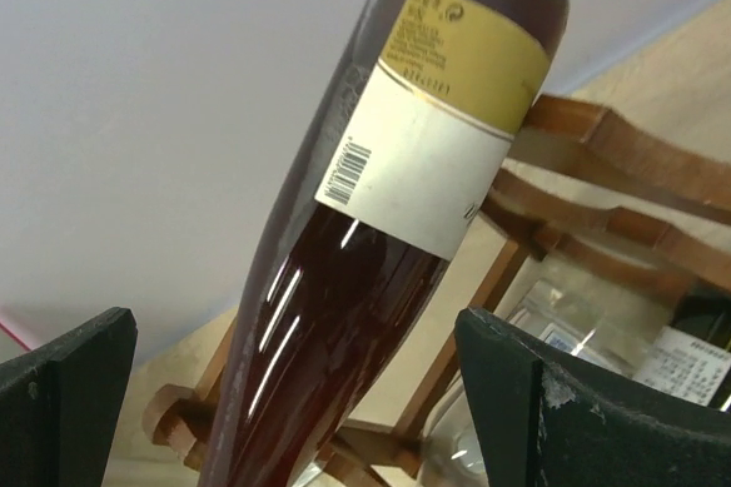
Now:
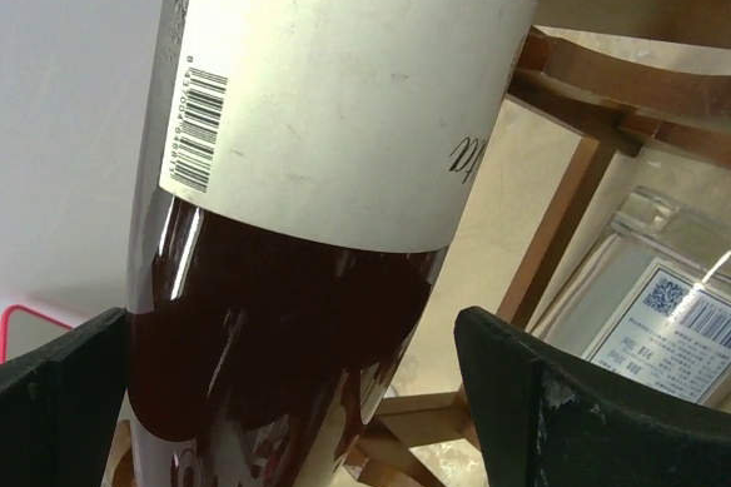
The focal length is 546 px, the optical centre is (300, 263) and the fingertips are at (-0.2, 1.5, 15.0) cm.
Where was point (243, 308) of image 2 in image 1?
[328, 286]
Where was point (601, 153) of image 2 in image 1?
[519, 253]
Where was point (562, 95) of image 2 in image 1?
[501, 206]
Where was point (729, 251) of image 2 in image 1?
[596, 326]
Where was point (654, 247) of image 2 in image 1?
[550, 318]
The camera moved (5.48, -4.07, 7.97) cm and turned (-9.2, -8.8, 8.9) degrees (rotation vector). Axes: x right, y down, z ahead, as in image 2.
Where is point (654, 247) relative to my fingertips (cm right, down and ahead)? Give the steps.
In image 1: (550, 318)
Lens distortion: small
With the camera's turn undone = (550, 318) rotated by (9.2, 8.8, -8.9) degrees = (660, 181)
Shift in y = 181 - 247 = -66 px
Pixels from centre = 181 - 263 = -82 px
Depth = (focal length × move down - pixels from centre × move ahead) / shift = (546 × (-4.07) - (-82) × 7.97) / (-66) = (-2222.22 - (-653.54)) / (-66) = -1568.68 / (-66) = 23.8 cm
Right of the camera ≈ 15.6 cm
Down from the camera ≈ -0.7 cm
Offset = (right, down, depth) - fingertips = (15.6, -0.7, 23.8) - (-0.2, 1.5, 15.0) = (15.8, -2.2, 8.8) cm
Is that point where the fingertips would close? no
